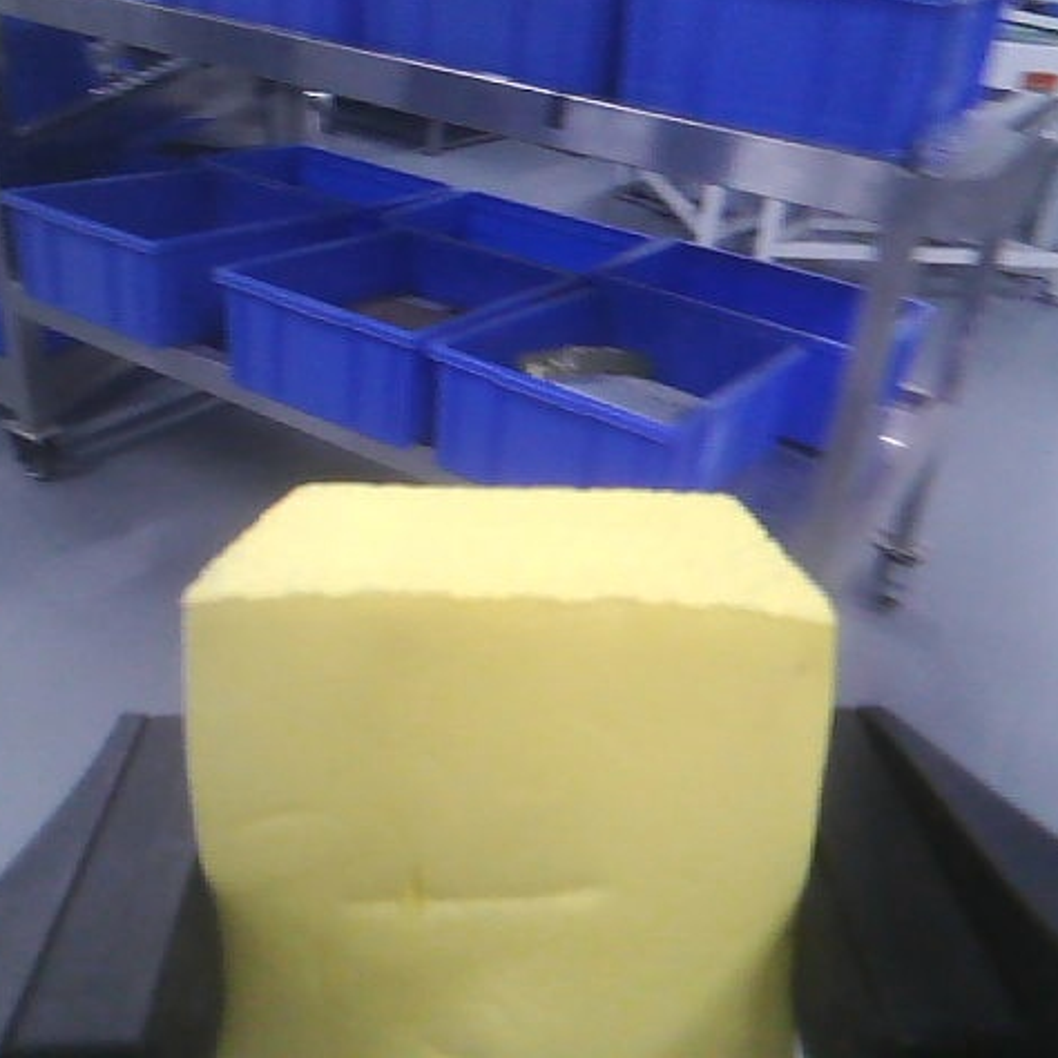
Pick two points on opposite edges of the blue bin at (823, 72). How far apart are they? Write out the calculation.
Actual span ≈ 42.9 cm
Opposite edges: (623, 72), (980, 72)
Span in pixels = 980 - 623 = 357 px
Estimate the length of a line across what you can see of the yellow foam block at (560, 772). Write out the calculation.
Actual span ≈ 5.0 cm
Opposite edges: (190, 772), (820, 772)
Span in pixels = 820 - 190 = 630 px
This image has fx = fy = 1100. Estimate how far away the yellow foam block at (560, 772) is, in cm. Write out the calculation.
Depth = focal length × actual span / span in pixels = 1100 × 5.0 / 630 = 8.7 cm
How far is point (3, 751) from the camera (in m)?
1.460
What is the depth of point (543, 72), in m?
1.284
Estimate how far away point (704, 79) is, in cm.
121.4
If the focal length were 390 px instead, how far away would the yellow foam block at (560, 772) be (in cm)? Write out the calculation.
Depth = focal length × actual span / span in pixels = 390 × 5.0 / 630 = 3.1 cm
